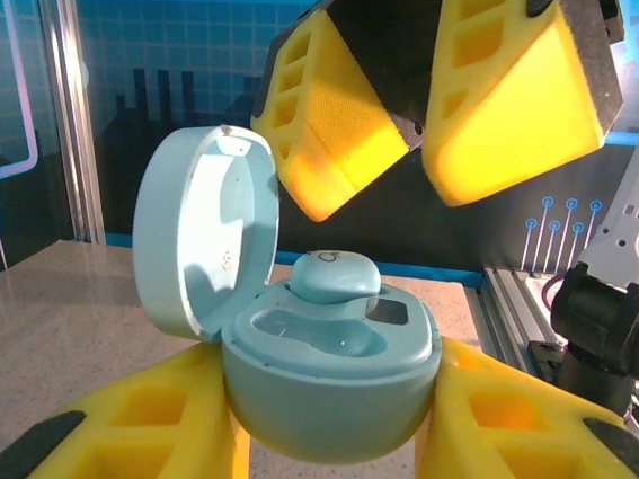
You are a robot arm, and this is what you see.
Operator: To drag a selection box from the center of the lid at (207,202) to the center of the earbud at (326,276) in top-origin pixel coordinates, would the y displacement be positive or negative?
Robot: positive
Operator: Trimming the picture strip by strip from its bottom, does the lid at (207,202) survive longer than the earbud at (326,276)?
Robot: yes
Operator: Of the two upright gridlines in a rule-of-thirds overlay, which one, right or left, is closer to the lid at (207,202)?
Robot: left
